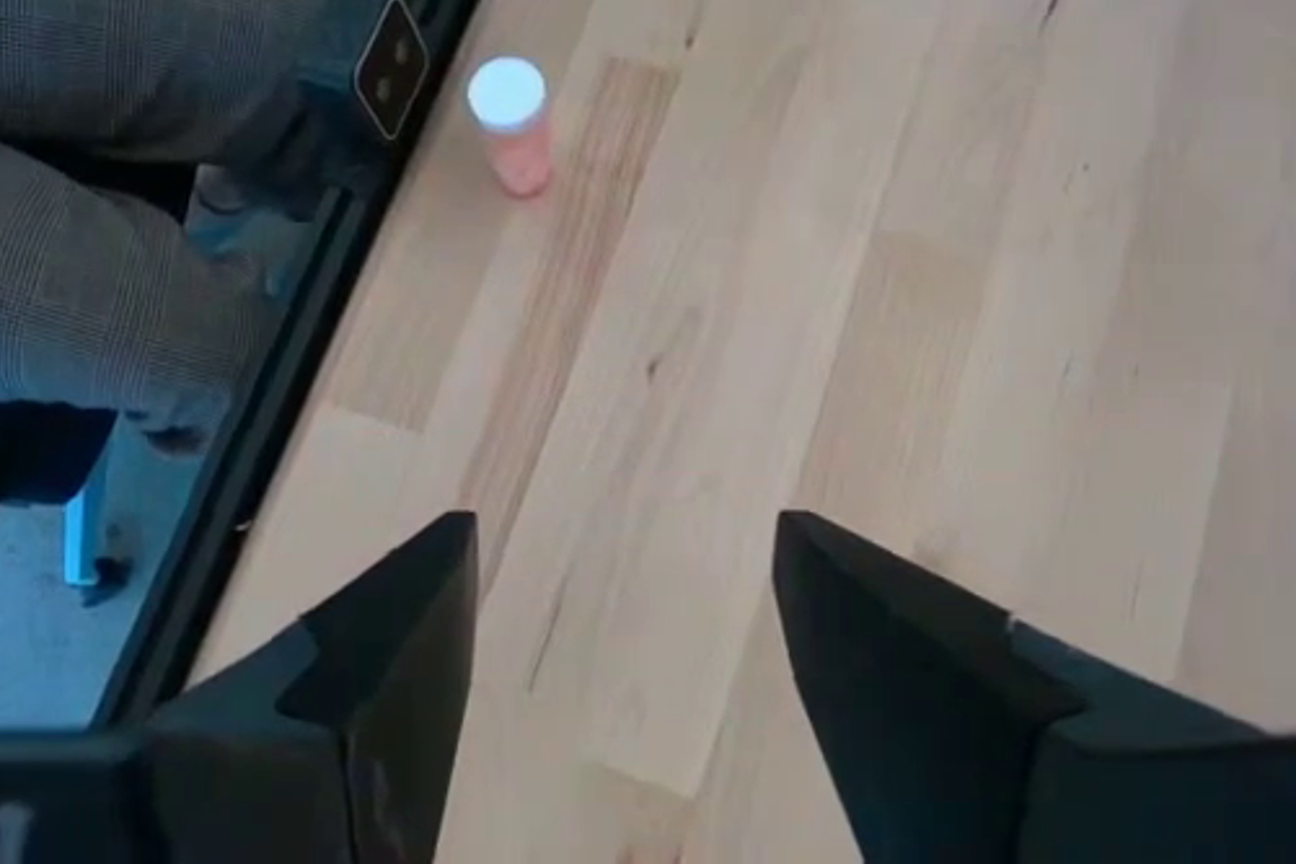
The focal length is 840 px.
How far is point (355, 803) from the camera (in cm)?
6.0
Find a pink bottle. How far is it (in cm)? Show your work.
Position in the image: (505, 86)
Edge pixels: (482, 130), (547, 123)
Span in pixels = √((547 - 482)² + (130 - 123)²) = 65 px
True span ≈ 2.3 cm
Depth = focal length · true span / span in pixels = 840 · 2.3 / 65 = 29.7 cm
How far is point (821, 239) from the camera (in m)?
0.332
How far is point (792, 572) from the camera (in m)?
0.106
